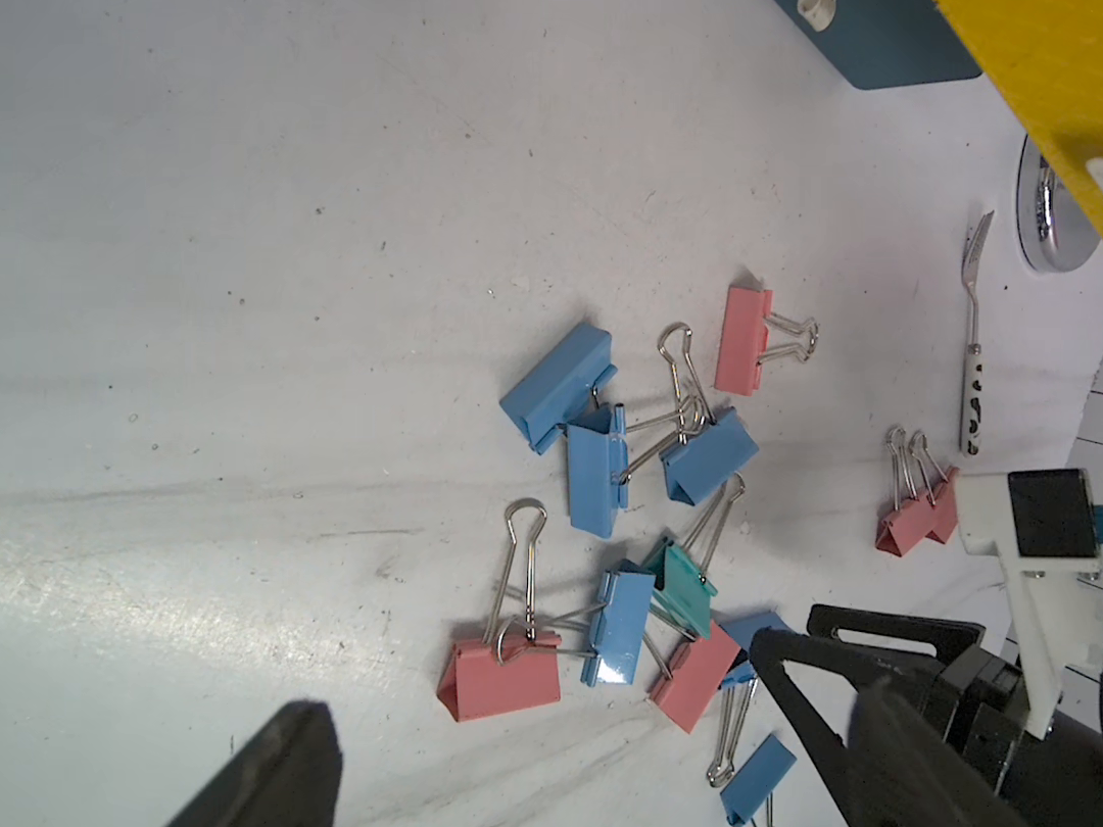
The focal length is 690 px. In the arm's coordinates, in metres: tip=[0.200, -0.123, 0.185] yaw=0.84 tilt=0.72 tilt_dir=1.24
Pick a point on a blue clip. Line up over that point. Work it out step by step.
Blue clip: at (548, 397)
Where the gripper would land: (247, 409)
Gap right in the image ≈ 0.109 m
Gap up in the image ≈ -0.012 m
Image right, in the arm's axes = (cos(yaw), sin(yaw)) = (cos(0.84), sin(0.84)) = (0.667, 0.745)
Image up, in the arm's axes = (-sin(yaw), cos(yaw)) = (-0.745, 0.667)
Move = gap right × image right + gap up × image up = 0.109 × (0.667, 0.745) + (-0.012) × (-0.745, 0.667) = (0.082, 0.073) m
Goal = tip + move = (0.200, -0.123) + (0.082, 0.073) = (0.282, -0.050) m
Distance to move = √(0.082² + 0.073²) = 0.110 m
Lined up to begin with (within 0.02 m)? 0.110 ≥ 0.02, so no
